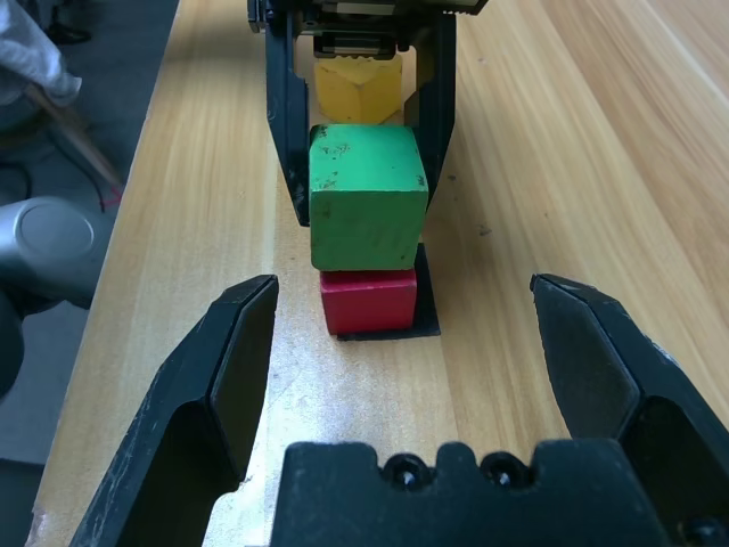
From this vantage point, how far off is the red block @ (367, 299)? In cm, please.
18.4 cm
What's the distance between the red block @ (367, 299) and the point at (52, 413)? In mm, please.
1012 mm
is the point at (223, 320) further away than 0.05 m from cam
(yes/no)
yes
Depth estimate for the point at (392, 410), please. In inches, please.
7.5 in
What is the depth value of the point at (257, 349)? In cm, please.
10.4 cm
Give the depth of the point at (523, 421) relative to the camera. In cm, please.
18.5 cm
